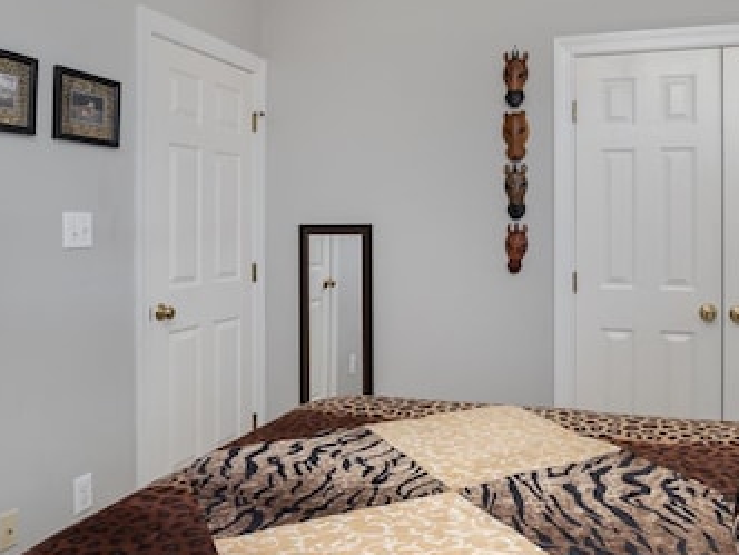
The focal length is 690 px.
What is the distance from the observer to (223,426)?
3345mm

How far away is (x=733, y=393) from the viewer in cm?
286

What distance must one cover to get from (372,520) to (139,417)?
5.77ft

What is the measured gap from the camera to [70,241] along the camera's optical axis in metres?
2.42

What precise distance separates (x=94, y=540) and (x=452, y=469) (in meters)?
0.69

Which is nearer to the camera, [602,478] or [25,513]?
[602,478]

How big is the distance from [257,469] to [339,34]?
2.51 m

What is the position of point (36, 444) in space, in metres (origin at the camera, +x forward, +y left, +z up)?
(2.34, 1.06, -0.53)

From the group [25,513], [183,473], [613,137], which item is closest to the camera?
[183,473]

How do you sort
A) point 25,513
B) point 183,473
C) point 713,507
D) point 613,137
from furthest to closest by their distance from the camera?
point 613,137 → point 25,513 → point 183,473 → point 713,507

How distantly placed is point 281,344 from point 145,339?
35.9 inches

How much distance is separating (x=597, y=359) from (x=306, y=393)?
1.45 meters

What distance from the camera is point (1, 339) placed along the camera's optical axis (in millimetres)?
2195

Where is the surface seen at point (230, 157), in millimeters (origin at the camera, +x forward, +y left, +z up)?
(3298, 654, 577)

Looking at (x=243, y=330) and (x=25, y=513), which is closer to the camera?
(x=25, y=513)

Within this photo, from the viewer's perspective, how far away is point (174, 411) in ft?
9.82

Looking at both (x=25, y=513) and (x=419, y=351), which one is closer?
(x=25, y=513)

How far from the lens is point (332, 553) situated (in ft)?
3.73

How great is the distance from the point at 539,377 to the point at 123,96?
2120 mm

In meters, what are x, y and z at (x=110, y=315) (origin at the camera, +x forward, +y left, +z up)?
(2.61, 0.94, -0.13)

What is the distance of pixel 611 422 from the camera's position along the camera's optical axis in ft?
6.13

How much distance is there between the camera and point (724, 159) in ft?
9.21

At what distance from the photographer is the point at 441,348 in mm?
3321
